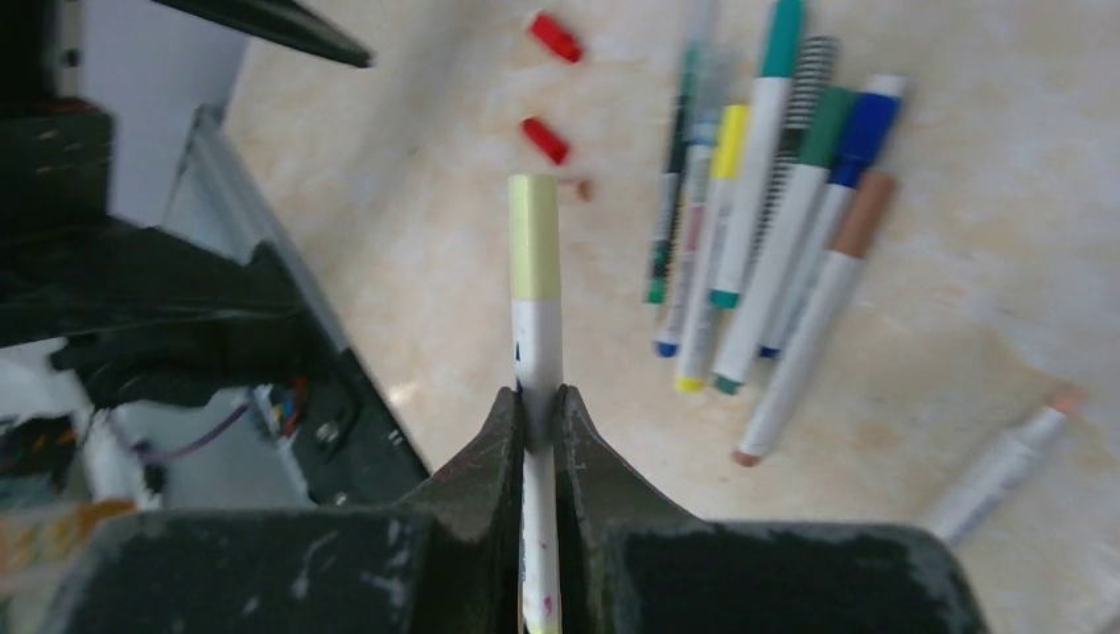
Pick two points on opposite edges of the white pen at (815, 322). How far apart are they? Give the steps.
Physical size ≈ 12.2 cm
Endpoints: (749, 465), (884, 175)
Size in the image = √((884 - 749)² + (465 - 175)²) = 320 px
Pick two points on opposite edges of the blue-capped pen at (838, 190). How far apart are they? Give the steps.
Physical size ≈ 11.1 cm
Endpoints: (765, 355), (890, 75)
Size in the image = √((890 - 765)² + (355 - 75)²) = 307 px
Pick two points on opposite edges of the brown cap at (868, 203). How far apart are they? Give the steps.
Physical size ≈ 3.0 cm
Endpoints: (846, 254), (883, 173)
Size in the image = √((883 - 846)² + (254 - 173)²) = 89 px
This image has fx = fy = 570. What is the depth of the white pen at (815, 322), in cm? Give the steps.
Depth = focal length · physical size / size in the image = 570 · 12.2 / 320 = 21.7 cm
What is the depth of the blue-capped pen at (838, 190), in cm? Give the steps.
Depth = focal length · physical size / size in the image = 570 · 11.1 / 307 = 20.6 cm
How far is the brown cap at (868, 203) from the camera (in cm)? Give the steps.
Depth = focal length · physical size / size in the image = 570 · 3.0 / 89 = 19.2 cm
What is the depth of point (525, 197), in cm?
13.7
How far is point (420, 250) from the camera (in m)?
0.37
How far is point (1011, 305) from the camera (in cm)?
18.7
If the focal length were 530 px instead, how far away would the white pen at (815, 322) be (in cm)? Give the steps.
Depth = focal length · physical size / size in the image = 530 · 12.2 / 320 = 20.2 cm
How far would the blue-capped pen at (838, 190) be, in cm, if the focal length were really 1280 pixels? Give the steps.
Depth = focal length · physical size / size in the image = 1280 · 11.1 / 307 = 46.3 cm
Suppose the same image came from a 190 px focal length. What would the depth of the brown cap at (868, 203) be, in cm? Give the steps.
Depth = focal length · physical size / size in the image = 190 · 3.0 / 89 = 6.4 cm
